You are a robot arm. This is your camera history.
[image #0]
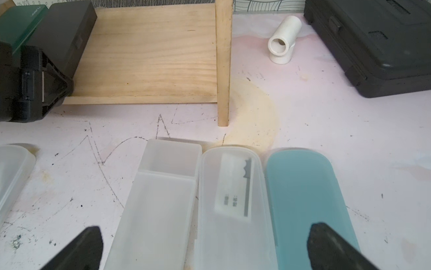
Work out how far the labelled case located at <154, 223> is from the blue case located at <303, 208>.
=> 6.2 inches
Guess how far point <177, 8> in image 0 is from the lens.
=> 14.3 inches
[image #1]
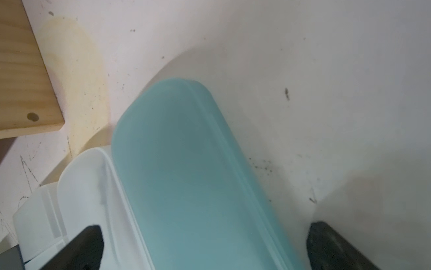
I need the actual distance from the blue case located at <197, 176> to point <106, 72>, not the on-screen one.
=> 4.3 inches
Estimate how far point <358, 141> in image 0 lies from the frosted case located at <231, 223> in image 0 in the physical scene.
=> 7.8 inches
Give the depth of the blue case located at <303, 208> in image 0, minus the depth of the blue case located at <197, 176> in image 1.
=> 5.2 inches
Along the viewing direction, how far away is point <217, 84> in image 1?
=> 4.7 inches
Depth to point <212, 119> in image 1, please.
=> 4.3 inches
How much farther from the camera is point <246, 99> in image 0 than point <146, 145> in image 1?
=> 8.5 inches
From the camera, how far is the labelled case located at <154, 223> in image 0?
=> 9.2 inches
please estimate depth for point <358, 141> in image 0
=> 12.0 inches
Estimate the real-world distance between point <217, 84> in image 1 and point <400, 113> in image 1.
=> 3.1 inches
